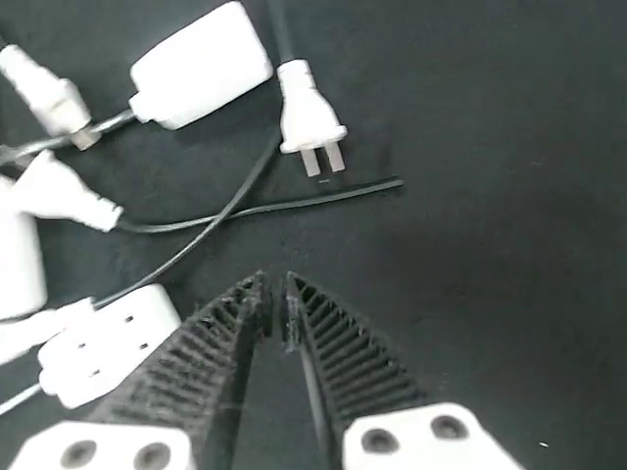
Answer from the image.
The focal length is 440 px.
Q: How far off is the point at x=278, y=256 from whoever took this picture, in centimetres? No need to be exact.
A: 20
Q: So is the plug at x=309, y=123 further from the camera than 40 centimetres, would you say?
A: No.
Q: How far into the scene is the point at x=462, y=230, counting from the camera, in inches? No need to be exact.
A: 8
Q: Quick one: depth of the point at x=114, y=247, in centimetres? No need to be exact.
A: 20
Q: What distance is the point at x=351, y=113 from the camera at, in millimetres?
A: 206
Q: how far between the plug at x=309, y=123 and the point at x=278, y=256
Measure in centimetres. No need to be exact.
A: 6
